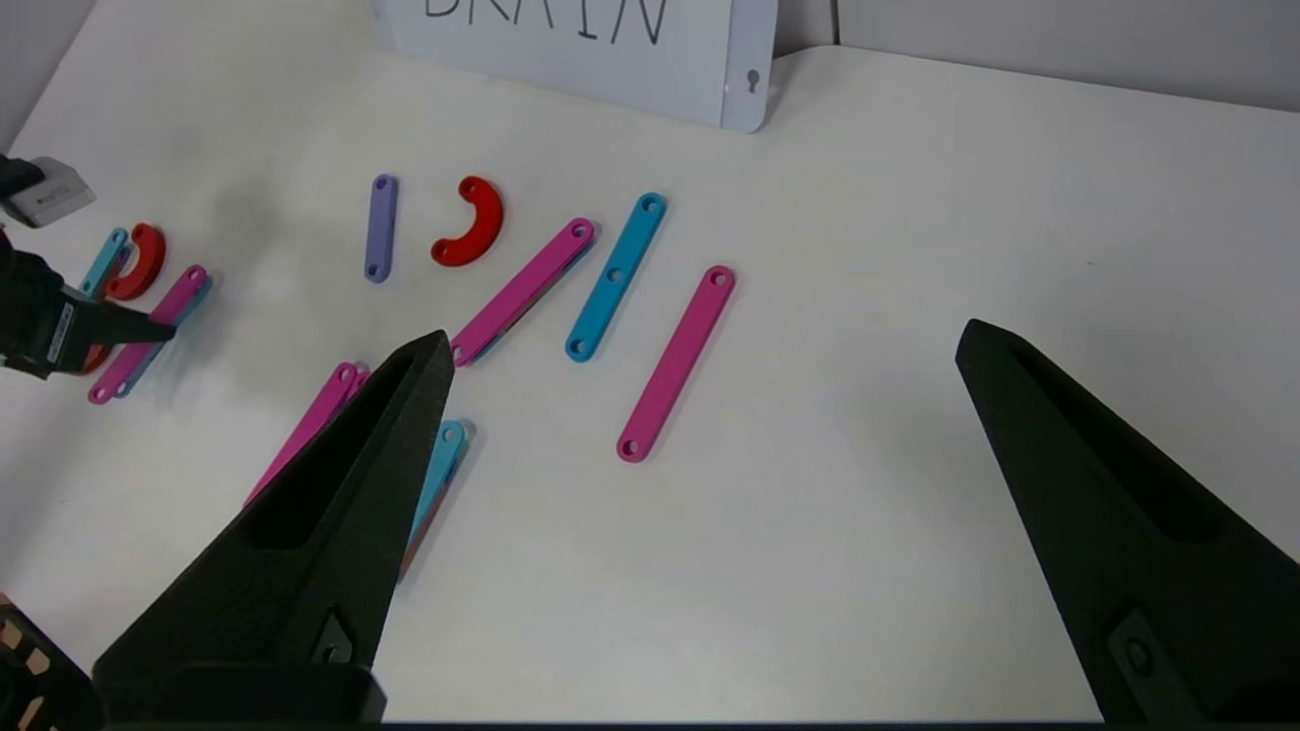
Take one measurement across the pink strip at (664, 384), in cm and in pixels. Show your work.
Real size ≈ 13.0 cm
Endpoints: (625, 461), (726, 267)
Apparent size = √((726 - 625)² + (461 - 267)²) = 219 px
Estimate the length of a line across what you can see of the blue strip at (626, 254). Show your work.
Real size ≈ 12.0 cm
Endpoints: (574, 359), (658, 194)
Apparent size = √((658 - 574)² + (359 - 194)²) = 185 px
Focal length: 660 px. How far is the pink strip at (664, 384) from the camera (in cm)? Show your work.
Distance = focal length × real size / apparent size = 660 × 13.0 / 219 = 39.2 cm
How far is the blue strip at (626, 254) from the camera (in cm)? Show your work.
Distance = focal length × real size / apparent size = 660 × 12.0 / 185 = 42.8 cm
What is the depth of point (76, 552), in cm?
51.4
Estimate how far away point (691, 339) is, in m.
0.392
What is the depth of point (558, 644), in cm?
37.4
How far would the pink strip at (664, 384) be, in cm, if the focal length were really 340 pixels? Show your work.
Distance = focal length × real size / apparent size = 340 × 13.0 / 219 = 20.2 cm
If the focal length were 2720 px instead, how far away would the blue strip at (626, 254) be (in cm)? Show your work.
Distance = focal length × real size / apparent size = 2720 × 12.0 / 185 = 176.4 cm
